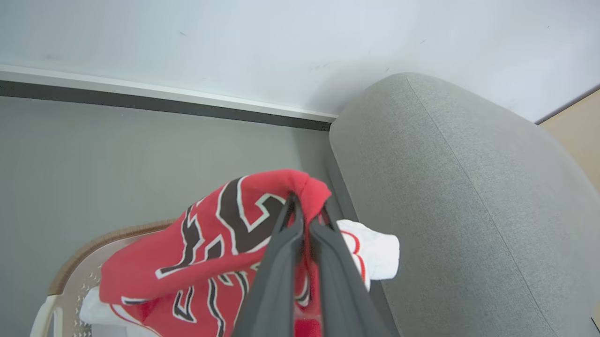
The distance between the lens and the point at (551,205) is 367 mm.
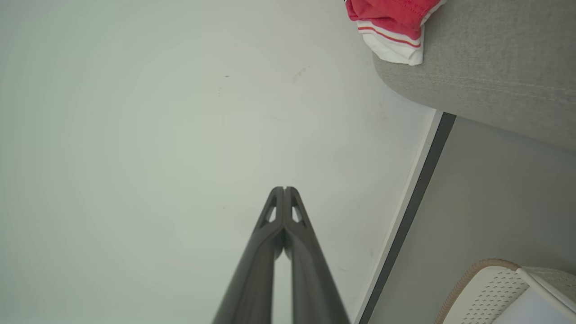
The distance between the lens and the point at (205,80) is 498 mm.
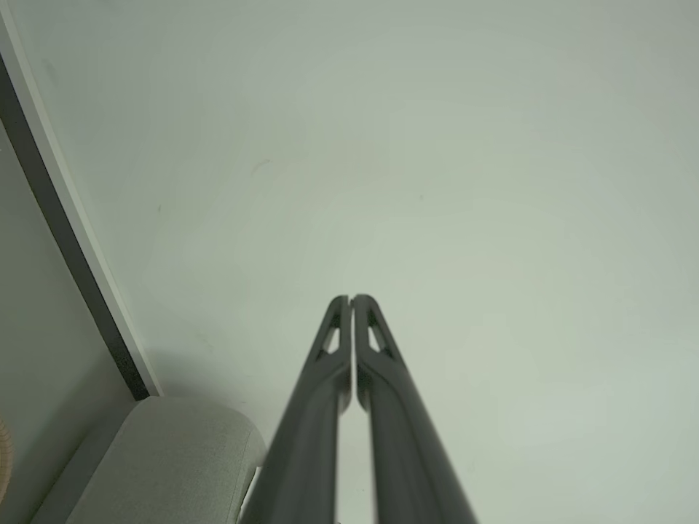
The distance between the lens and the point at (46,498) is 519 mm.
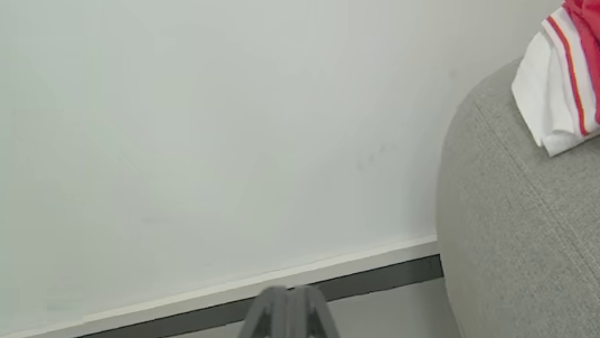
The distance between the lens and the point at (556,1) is 586 mm.
